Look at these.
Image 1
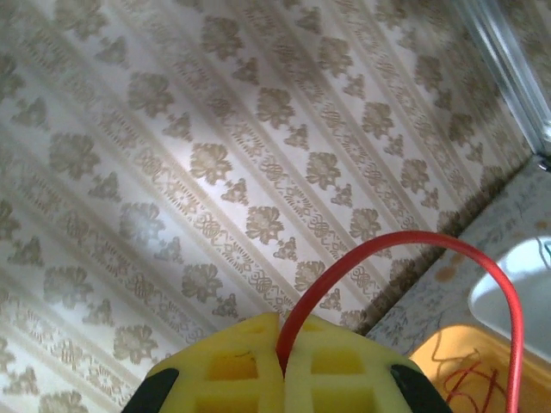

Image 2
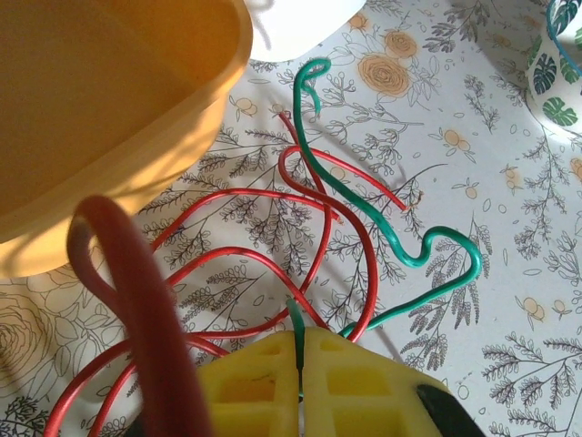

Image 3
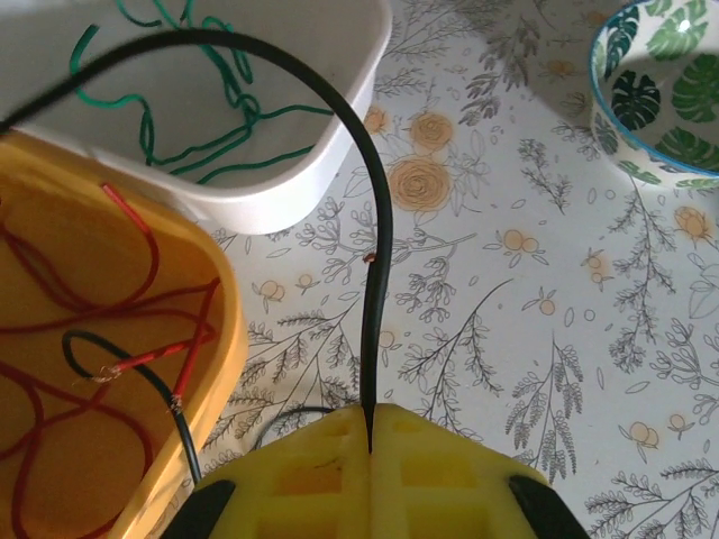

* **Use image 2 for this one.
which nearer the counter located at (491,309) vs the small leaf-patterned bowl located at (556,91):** counter
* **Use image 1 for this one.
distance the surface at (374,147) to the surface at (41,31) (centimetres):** 54.1
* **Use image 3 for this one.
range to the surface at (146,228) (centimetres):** 19.7
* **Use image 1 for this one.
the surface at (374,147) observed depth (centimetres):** 61.6
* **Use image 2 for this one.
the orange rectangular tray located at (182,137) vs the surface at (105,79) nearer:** orange rectangular tray located at (182,137)
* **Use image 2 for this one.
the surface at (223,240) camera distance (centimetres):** 17.3
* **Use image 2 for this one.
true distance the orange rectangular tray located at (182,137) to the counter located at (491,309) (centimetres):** 17.9
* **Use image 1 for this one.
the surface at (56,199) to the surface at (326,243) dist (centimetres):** 43.4
